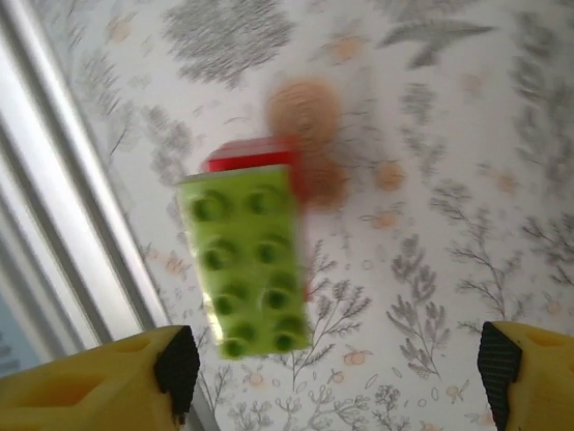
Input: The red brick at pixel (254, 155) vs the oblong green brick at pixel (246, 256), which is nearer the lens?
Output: The oblong green brick
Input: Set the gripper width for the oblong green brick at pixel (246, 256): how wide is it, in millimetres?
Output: 32 mm
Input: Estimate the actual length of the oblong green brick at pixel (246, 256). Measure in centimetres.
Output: 6.2 cm
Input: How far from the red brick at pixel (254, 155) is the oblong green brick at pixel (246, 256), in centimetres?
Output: 3.9 cm
